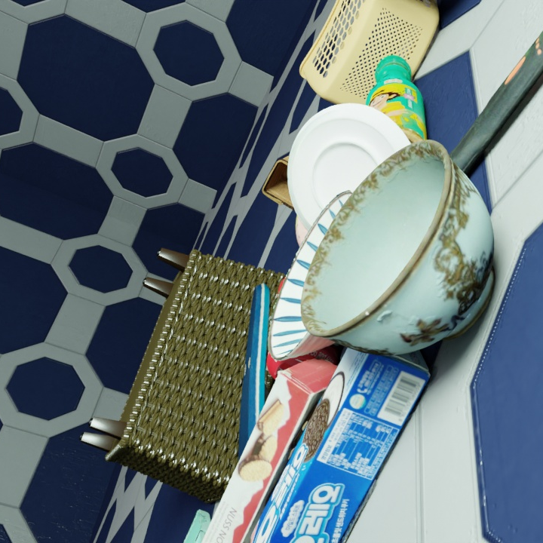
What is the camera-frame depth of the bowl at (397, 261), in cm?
50.2
